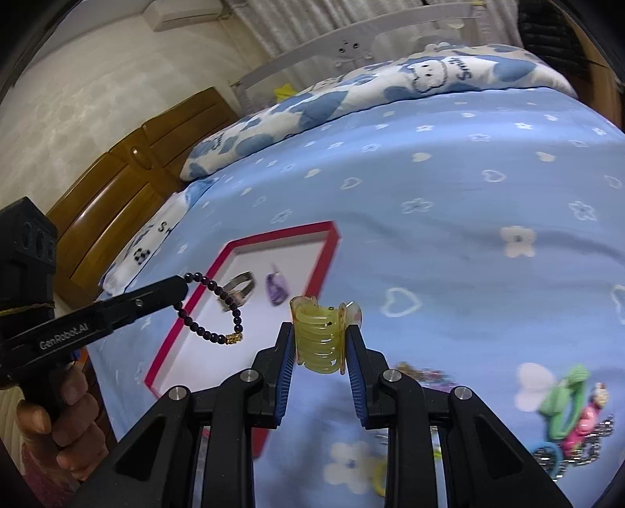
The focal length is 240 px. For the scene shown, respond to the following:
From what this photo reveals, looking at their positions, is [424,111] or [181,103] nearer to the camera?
[424,111]

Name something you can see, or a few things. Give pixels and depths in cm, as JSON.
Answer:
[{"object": "tray", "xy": [328, 250], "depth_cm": 29.3}, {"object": "wooden cabinet", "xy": [129, 184], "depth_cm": 95.4}]

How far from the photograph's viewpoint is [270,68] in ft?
4.05

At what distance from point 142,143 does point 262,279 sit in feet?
4.49

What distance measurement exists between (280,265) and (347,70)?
4.854 ft

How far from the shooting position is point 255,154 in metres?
0.97

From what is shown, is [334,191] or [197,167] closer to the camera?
[334,191]

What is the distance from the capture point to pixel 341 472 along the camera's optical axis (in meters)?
0.13

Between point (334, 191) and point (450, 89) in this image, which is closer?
point (334, 191)

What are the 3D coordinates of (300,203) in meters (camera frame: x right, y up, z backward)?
(-0.032, 0.124, -0.448)

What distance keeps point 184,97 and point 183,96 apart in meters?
0.01

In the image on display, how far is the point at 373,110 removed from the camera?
2.376 ft

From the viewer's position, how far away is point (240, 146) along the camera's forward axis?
1024 mm

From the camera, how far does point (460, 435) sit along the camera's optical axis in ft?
0.16

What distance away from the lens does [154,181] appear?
42.49 inches

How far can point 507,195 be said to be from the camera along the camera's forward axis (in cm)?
23.1

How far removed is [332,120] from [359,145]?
1.373 ft

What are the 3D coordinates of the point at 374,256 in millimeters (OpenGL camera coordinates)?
(65, 14, -272)
